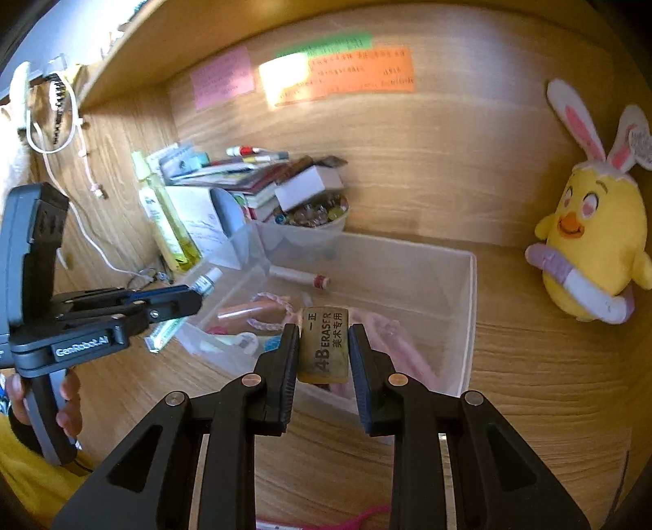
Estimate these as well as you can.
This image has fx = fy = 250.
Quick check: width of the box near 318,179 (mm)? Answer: 36 mm
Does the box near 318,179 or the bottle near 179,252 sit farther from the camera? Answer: the bottle
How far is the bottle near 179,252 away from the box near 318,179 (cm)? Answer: 24.1 cm
